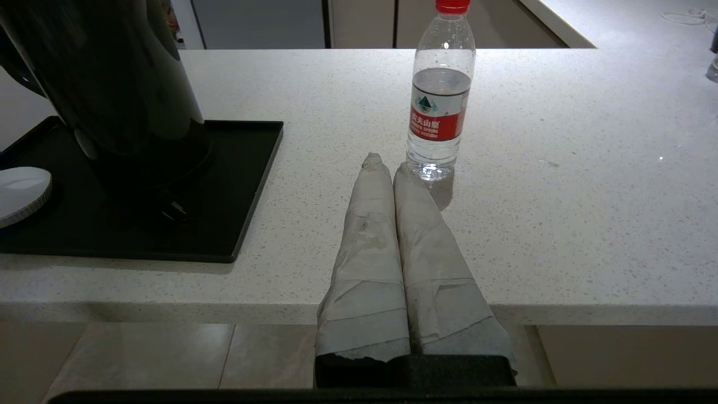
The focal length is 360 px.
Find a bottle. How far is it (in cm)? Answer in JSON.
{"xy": [445, 56], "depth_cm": 35.2}
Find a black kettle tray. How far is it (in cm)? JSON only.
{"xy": [83, 225], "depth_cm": 39.5}
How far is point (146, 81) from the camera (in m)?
0.360
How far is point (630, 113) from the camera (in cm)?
55.7
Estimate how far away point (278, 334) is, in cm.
114.4
